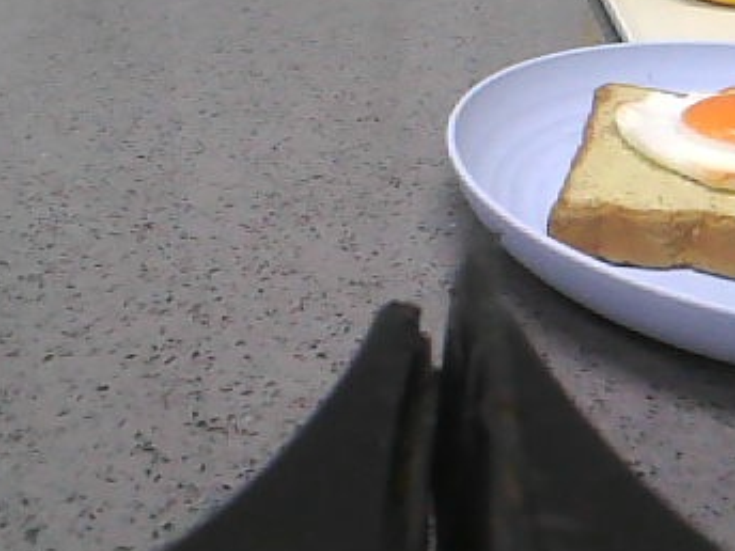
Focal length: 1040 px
Input: What depth does the camera see the spot at pixel x=595, y=63 at in inches?
Output: About 15.9in.
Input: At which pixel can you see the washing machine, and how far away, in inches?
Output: I can't answer that: there isn't a washing machine in the photo.
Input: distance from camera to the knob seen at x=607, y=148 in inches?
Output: There isn't a knob in this view.
Input: When you look at this photo, can you tell me which of the two, the spot at pixel x=490, y=487 or the spot at pixel x=443, y=214, is positioned farther away from the camera that took it?
Output: The spot at pixel x=443, y=214.
